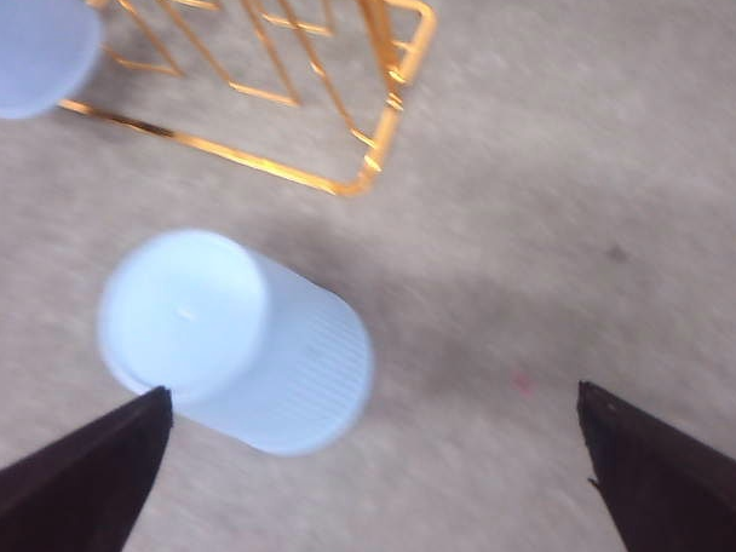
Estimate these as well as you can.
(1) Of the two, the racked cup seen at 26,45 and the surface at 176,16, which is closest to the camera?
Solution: racked cup seen at 26,45
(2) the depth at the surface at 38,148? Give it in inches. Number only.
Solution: 13.7
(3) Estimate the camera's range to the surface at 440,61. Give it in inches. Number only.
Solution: 12.4
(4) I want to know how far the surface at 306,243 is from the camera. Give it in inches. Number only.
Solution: 11.6
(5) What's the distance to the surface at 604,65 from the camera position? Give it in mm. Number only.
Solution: 296
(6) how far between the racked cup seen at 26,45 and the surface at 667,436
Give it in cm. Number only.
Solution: 32.4
